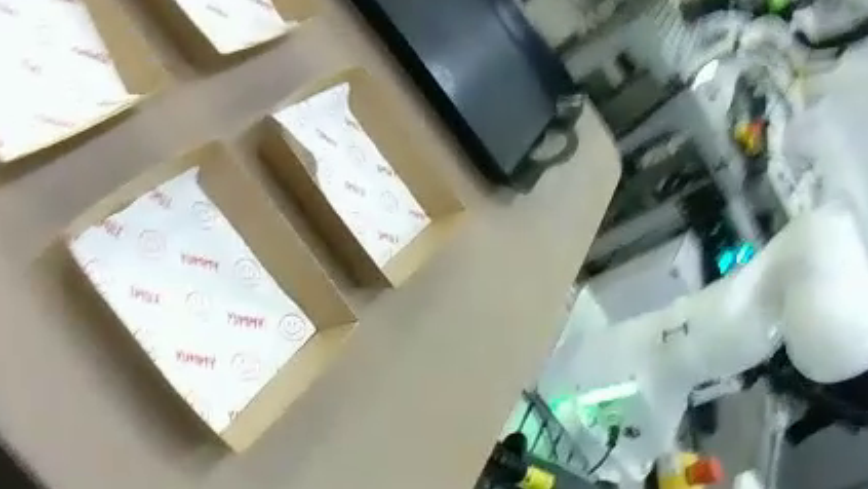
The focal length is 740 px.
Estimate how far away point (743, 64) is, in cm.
228.9
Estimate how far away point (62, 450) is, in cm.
32.9
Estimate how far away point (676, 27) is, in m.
2.169
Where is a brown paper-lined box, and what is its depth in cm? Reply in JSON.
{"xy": [290, 159], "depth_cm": 47.7}
